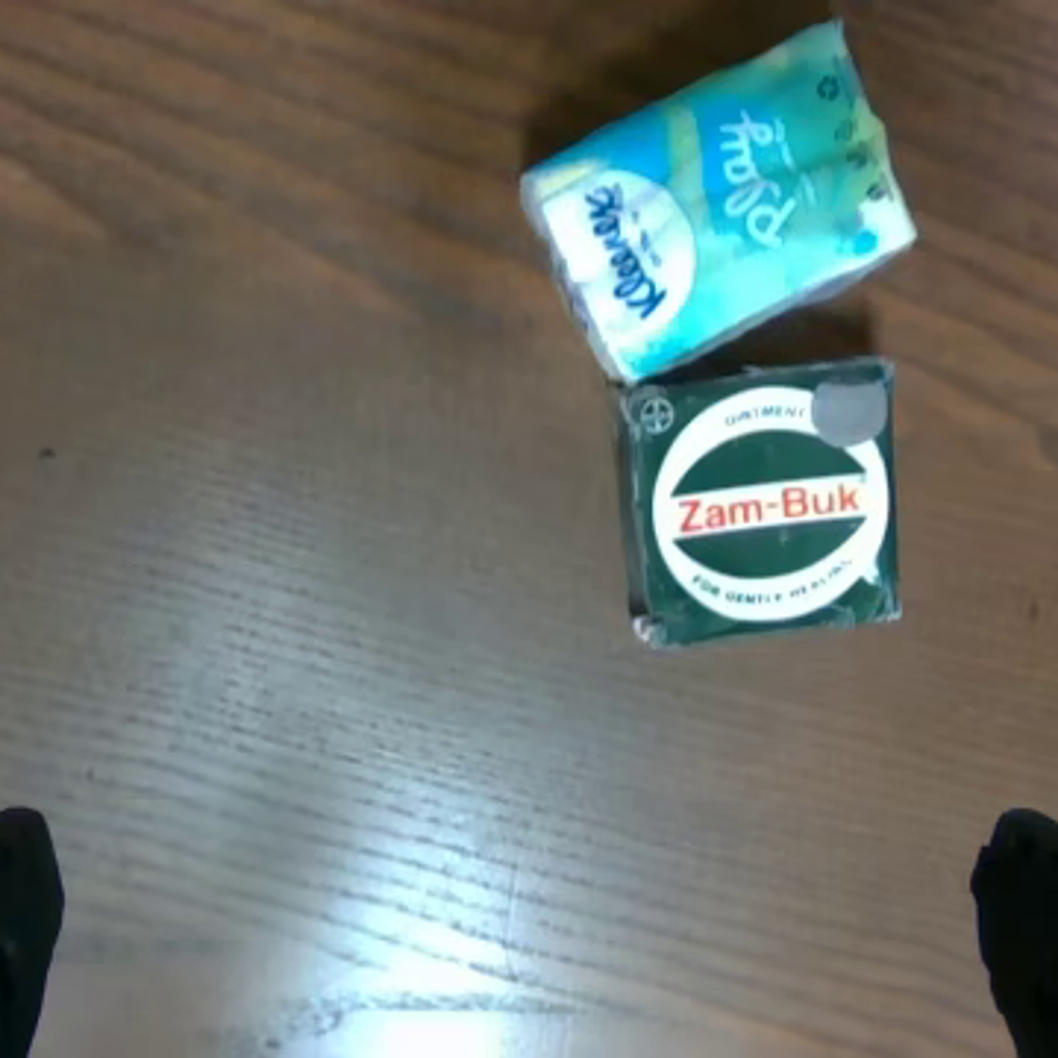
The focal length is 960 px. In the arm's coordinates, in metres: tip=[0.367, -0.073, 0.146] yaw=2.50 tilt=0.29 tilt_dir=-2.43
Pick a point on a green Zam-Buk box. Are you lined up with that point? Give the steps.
Green Zam-Buk box: pixel (753, 451)
Where the gripper would land: (468, 557)
Error right in the picture ≈ 0.065 m
Error up in the picture ≈ 0.030 m
Picture right, in the arm's axes = (cos(yaw), sin(yaw)) = (cos(2.50), sin(2.50)) = (-0.801, 0.598)
Picture up, in the arm's axes = (-sin(yaw), cos(yaw)) = (-0.598, -0.801)
Move = error right · picture right + error up · picture up = 0.065 · (-0.801, 0.598) + 0.030 · (-0.598, -0.801) = (-0.070, 0.015) m
New position = tip + move = (0.367, -0.073) + (-0.070, 0.015) = (0.297, -0.058) m
Distance to move = √((-0.070)² + 0.015²) = 0.072 m
Lined up (within 0.02 m)? 0.072 ≥ 0.02, so no
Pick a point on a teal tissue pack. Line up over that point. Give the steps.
Teal tissue pack: pixel (721, 210)
Where the gripper would land: (468, 557)
Error right in the picture ≈ 0.052 m
Error up in the picture ≈ 0.083 m
Picture right, in the arm's axes = (cos(yaw), sin(yaw)) = (cos(2.50), sin(2.50)) = (-0.801, 0.598)
Picture up, in the arm's axes = (-sin(yaw), cos(yaw)) = (-0.598, -0.801)
Move = error right · picture right + error up · picture up = 0.052 · (-0.801, 0.598) + 0.083 · (-0.598, -0.801) = (-0.091, -0.035) m
New position = tip + move = (0.367, -0.073) + (-0.091, -0.035) = (0.276, -0.108) m
Distance to move = √((-0.091)² + (-0.035)²) = 0.097 m
Lined up already (within 0.02 m)? 0.097 ≥ 0.02, so no
